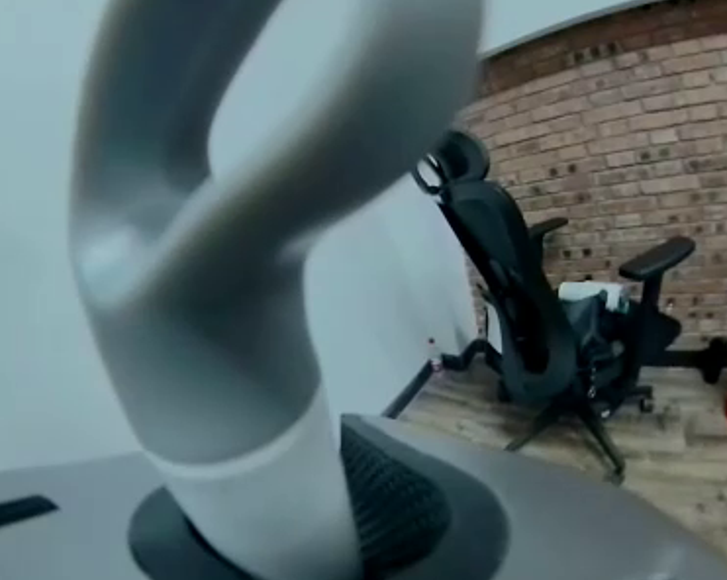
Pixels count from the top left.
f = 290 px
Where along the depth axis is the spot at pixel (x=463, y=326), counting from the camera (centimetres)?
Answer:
154 centimeters
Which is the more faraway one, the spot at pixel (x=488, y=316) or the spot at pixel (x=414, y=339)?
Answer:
the spot at pixel (x=414, y=339)
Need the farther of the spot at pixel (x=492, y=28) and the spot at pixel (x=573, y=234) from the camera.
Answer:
the spot at pixel (x=573, y=234)
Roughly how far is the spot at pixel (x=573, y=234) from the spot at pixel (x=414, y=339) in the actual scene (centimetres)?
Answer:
88 centimeters
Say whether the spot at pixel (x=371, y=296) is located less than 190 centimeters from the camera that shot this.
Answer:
yes
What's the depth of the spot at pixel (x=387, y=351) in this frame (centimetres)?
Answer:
134 centimeters
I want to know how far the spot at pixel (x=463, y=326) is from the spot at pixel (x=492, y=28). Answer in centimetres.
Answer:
134 centimeters
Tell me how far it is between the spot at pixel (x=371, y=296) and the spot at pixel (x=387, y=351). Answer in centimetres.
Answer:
27 centimeters
